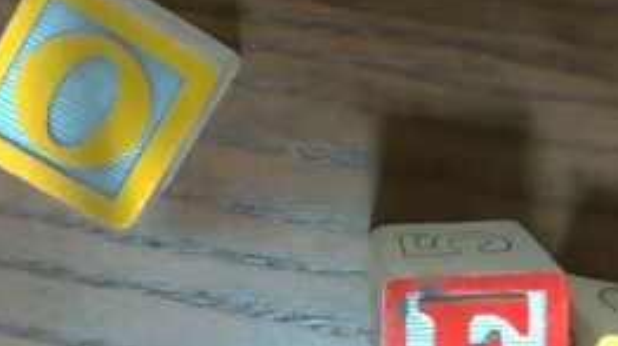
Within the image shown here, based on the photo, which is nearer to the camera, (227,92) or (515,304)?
(515,304)

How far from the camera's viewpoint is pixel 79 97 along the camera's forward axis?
0.11 m

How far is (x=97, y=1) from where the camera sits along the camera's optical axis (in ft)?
0.36

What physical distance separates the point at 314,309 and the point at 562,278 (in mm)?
52

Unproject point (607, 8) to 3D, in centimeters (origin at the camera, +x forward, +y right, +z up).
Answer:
(13.8, 5.6, 3.1)

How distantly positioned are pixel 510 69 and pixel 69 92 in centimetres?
7.8

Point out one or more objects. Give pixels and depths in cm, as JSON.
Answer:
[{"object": "grained table", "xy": [321, 31], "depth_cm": 14.1}]

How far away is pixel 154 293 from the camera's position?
152 millimetres

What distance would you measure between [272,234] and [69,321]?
0.04 m

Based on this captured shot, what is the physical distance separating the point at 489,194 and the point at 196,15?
0.06 meters

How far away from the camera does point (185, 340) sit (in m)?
0.15

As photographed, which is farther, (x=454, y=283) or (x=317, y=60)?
(x=317, y=60)

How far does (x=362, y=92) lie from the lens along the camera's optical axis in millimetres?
143

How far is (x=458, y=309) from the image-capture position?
0.12 m

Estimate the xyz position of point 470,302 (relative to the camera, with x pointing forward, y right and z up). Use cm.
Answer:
(11.9, 2.5, -2.0)

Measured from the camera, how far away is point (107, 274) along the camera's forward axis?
5.95 inches

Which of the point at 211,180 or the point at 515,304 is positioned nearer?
the point at 515,304

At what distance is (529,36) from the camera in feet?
0.46
